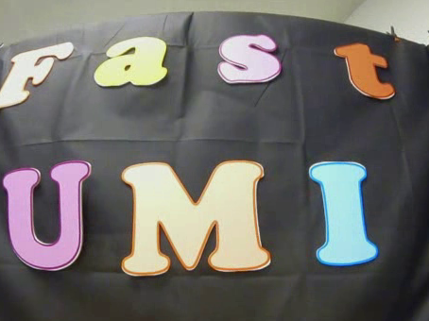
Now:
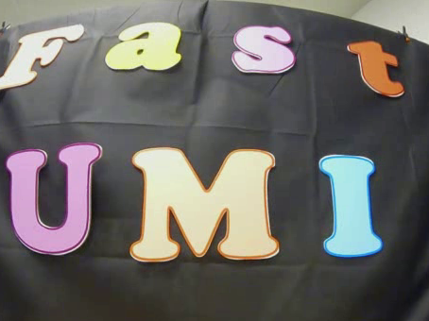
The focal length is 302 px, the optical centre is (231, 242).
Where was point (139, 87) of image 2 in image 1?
[127, 103]
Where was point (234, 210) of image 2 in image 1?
[224, 222]
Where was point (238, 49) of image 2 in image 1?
[224, 60]
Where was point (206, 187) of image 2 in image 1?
[195, 200]
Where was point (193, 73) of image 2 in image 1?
[179, 86]
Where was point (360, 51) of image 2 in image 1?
[347, 54]
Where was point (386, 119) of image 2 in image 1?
[377, 122]
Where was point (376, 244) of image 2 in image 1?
[371, 250]
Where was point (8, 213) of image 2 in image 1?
[5, 231]
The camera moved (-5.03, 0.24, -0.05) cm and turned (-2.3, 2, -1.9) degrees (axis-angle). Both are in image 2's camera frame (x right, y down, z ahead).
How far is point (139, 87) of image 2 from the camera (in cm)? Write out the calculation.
Match in image 1: (127, 103)
Lens distortion: too large to triangulate
Estimated depth ≈ 71.3 cm
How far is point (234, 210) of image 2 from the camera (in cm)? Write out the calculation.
Match in image 1: (224, 222)
Lens distortion: too large to triangulate
Estimated depth ≈ 75.2 cm
